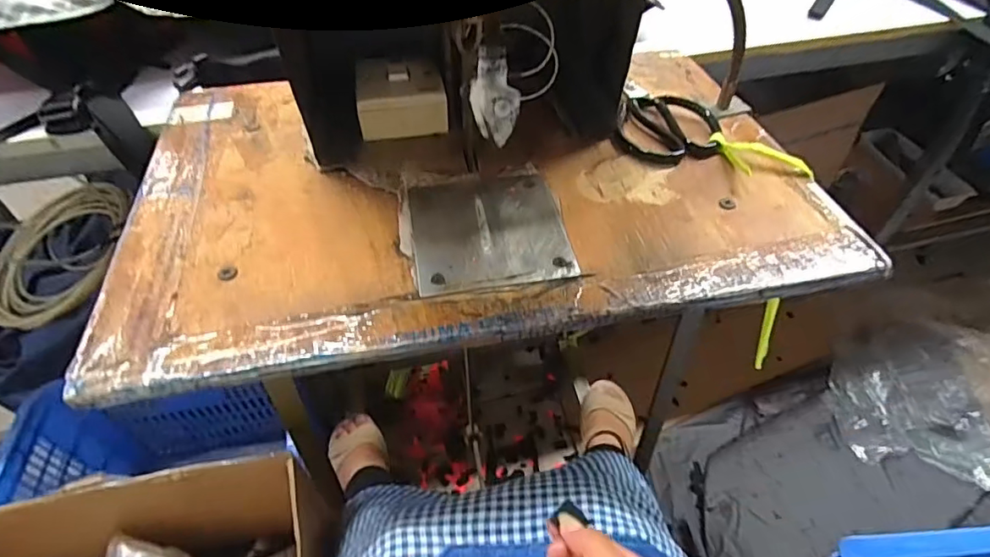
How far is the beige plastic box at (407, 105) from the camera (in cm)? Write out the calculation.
Opposite edges: (356, 99), (447, 100)
Real size ≈ 9.3 cm
Size in the image = sqrt((447 - 356)^2 + (100 - 99)^2) = 91 px
Focal length ≈ 520 px
Distance from the camera = focal length * real size / size in the image = 520 * 9.3 / 91 = 53.1 cm
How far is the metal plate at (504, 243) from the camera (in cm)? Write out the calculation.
Opposite edges: (410, 242), (563, 221)
Real size ≈ 13.0 cm
Size in the image = sqrt((563 - 410)^2 + (242 - 221)^2) = 154 px
Distance from the camera = focal length * real size / size in the image = 520 * 13.0 / 154 = 43.9 cm
